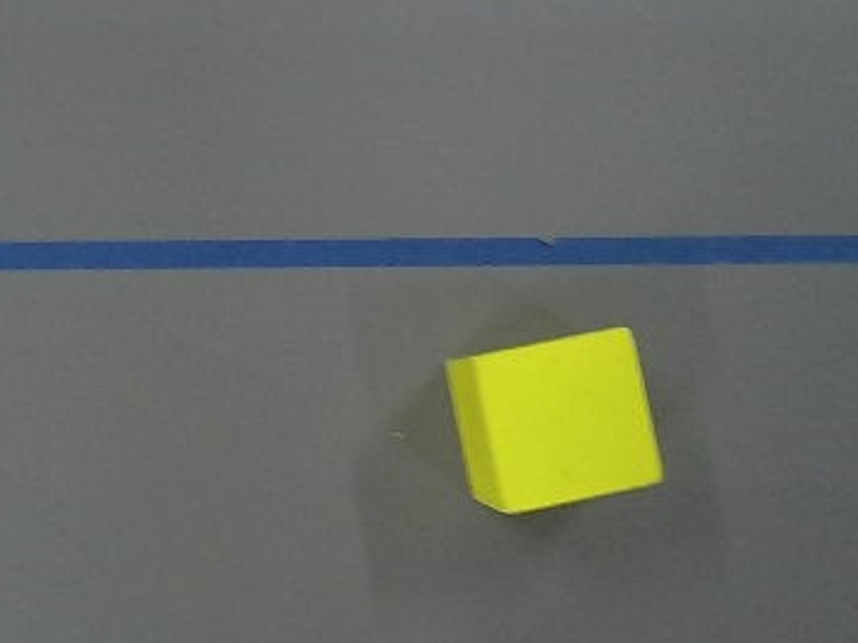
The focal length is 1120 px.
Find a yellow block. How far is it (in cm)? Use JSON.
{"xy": [556, 423], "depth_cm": 34.1}
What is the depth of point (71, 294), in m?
0.391
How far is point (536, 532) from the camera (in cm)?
39.0
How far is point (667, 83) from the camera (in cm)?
39.9
